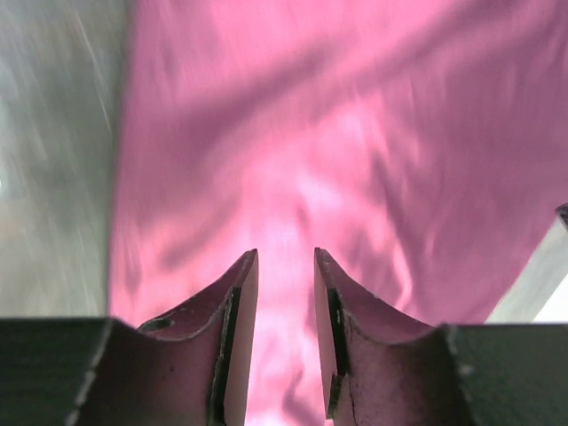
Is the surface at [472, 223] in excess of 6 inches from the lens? Yes.
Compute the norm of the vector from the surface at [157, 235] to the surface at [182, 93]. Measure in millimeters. 62 millimeters.
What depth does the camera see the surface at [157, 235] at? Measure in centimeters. 15.2 centimeters.
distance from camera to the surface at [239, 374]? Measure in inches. 4.0 inches.
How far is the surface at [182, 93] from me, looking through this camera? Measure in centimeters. 12.7 centimeters.
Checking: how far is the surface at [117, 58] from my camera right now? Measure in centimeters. 11.2 centimeters.
